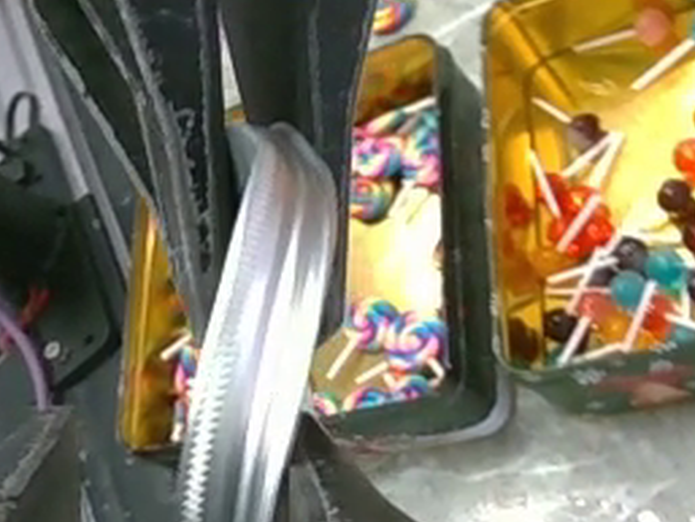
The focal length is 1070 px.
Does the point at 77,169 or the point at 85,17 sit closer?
the point at 85,17

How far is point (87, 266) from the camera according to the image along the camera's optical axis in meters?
0.605

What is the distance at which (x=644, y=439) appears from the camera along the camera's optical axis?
40.8 cm

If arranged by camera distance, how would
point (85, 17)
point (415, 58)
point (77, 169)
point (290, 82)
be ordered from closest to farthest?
point (290, 82) → point (85, 17) → point (415, 58) → point (77, 169)

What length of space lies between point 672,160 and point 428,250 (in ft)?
0.350

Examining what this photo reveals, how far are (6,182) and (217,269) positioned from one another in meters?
0.461

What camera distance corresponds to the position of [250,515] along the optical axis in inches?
4.85

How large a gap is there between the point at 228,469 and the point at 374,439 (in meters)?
0.322

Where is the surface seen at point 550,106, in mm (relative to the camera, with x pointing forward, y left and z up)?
(475, -86, 66)

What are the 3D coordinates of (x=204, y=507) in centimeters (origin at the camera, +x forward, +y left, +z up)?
(12.4, 1.7, -2.9)

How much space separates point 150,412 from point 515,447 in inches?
6.70

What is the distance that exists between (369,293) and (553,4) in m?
0.146

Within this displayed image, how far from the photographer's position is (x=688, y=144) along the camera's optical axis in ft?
1.415

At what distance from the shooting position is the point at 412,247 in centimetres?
48.8

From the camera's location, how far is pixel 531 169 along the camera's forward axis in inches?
18.00

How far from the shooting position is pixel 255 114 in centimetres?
16.9

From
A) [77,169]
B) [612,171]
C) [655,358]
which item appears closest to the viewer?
[655,358]

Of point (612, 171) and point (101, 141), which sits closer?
point (612, 171)

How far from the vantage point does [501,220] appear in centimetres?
42.3

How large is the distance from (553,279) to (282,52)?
290 mm

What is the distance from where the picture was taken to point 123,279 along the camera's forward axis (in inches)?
23.42

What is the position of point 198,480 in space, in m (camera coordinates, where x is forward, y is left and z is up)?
(0.124, 0.018, -0.026)

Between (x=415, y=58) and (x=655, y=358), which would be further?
(x=415, y=58)
